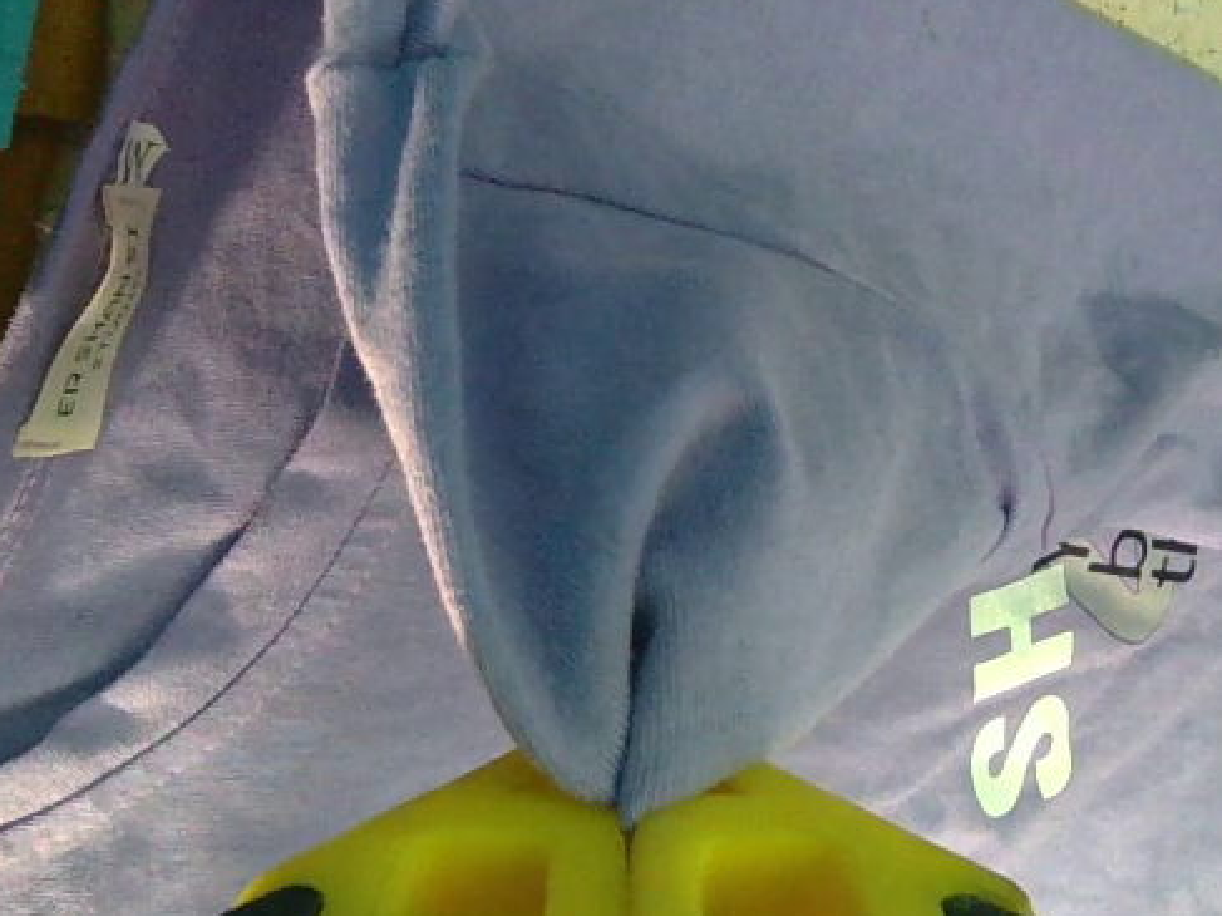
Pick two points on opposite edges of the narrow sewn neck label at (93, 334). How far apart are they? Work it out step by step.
Physical size: about 4.9 cm
Edges: (52, 455), (161, 137)
Size in the image = sqrt((161 - 52)^2 + (455 - 137)^2) = 336 px
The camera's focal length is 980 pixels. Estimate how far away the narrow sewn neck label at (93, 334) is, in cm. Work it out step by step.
Depth = focal length * physical size / size in the image = 980 * 4.9 / 336 = 14.3 cm
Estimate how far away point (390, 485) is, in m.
0.166
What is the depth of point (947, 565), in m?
0.193
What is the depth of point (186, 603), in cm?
15.5
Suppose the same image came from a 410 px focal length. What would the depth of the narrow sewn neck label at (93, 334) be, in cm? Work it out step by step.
Depth = focal length * physical size / size in the image = 410 * 4.9 / 336 = 6.0 cm
